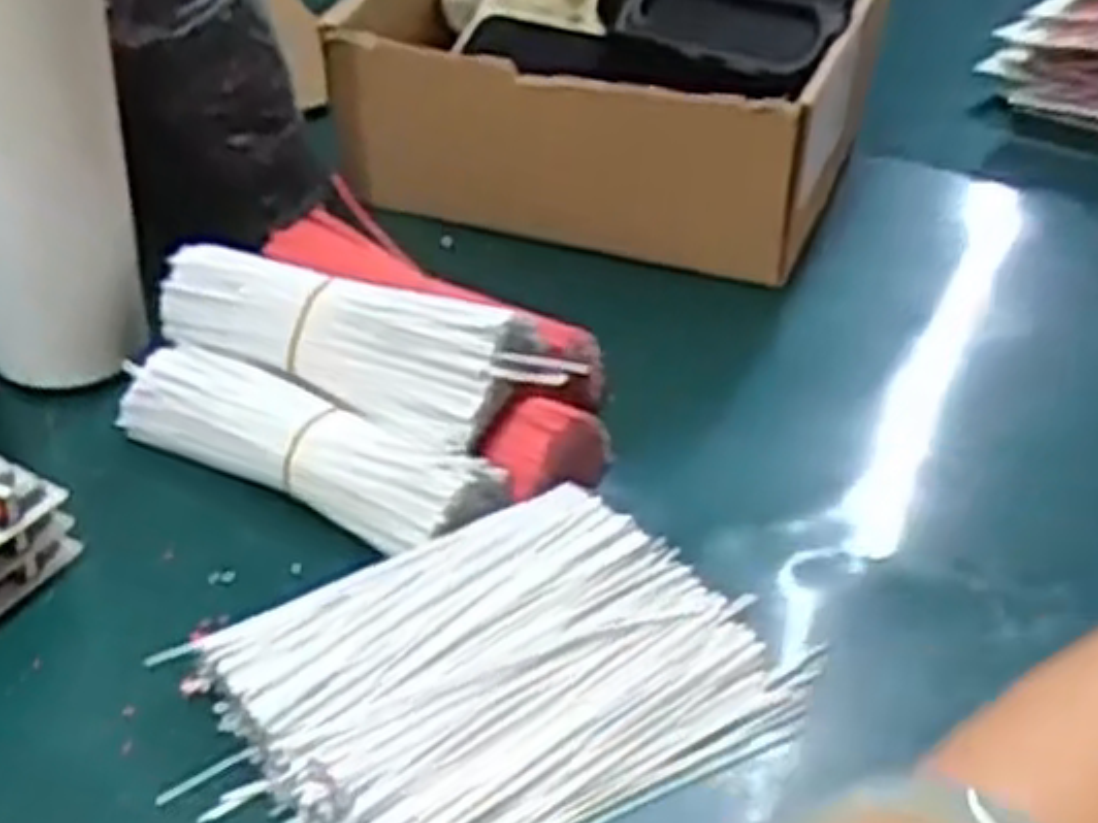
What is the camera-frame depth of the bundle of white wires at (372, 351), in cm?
52.5
